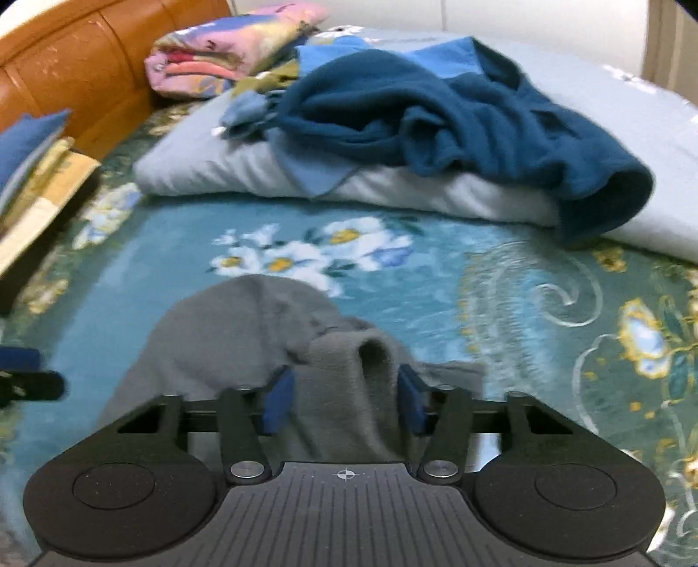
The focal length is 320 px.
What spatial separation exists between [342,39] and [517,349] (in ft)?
1.770

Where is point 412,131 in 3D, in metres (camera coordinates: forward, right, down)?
(0.293, 0.067, -0.167)

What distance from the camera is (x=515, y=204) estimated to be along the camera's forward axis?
0.304 meters

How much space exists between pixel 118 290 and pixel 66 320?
0.401 ft

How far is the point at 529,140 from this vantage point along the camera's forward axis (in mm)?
264

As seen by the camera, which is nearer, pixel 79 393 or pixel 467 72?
pixel 79 393

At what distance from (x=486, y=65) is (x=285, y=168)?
36.6 cm

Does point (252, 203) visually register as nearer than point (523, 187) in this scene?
No

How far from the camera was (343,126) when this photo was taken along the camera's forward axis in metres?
0.335

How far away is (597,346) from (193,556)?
31.3 cm

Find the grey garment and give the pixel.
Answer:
(349,392)

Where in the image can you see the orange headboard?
(65, 70)

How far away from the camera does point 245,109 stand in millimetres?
363

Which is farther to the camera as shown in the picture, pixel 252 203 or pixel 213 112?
pixel 213 112

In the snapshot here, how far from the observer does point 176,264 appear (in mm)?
388

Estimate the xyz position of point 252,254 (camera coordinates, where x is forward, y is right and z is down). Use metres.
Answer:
(0.372, -0.109, -0.052)

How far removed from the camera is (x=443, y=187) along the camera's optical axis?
12.73 inches

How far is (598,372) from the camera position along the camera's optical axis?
0.695ft

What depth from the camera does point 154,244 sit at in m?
0.423
